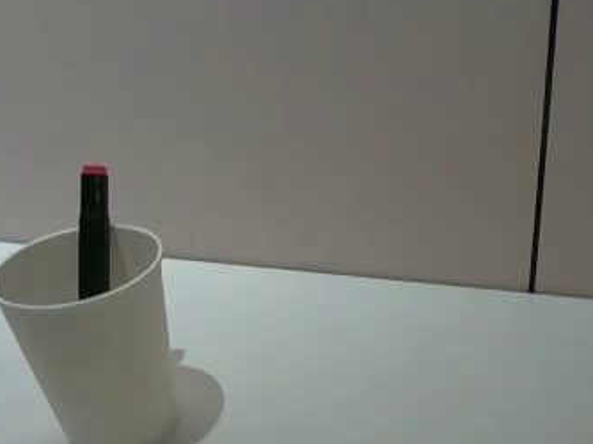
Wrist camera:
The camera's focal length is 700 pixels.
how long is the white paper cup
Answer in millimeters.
Roughly 130 millimetres.
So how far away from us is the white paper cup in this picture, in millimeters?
Roughly 353 millimetres.
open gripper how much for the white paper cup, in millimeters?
Roughly 76 millimetres.
